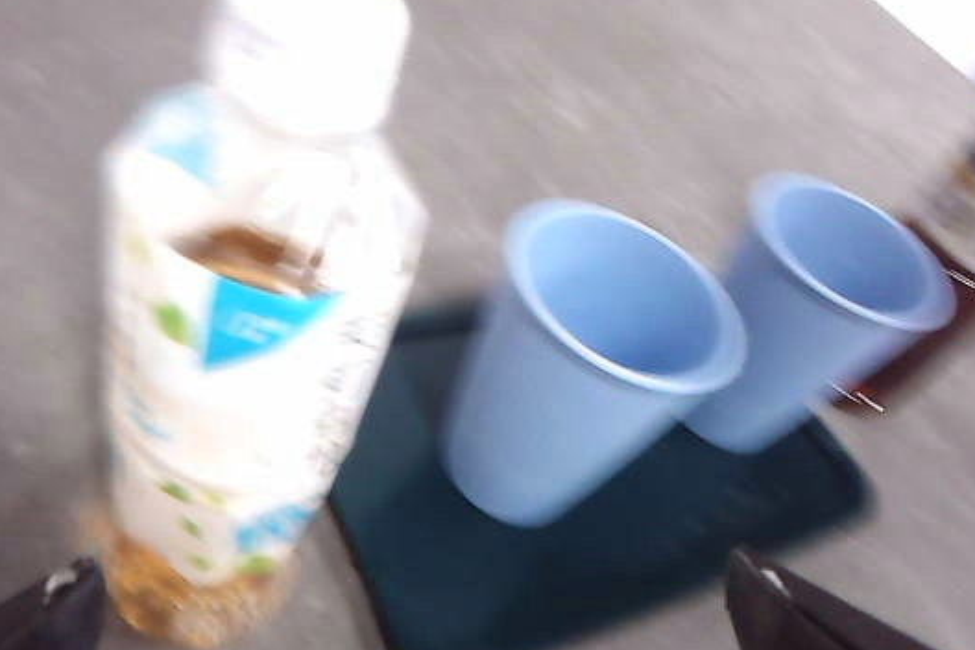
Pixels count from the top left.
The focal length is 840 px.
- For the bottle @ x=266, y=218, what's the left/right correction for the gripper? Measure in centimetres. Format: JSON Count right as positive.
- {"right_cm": -2.9}
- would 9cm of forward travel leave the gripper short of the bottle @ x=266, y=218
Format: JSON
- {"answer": false}
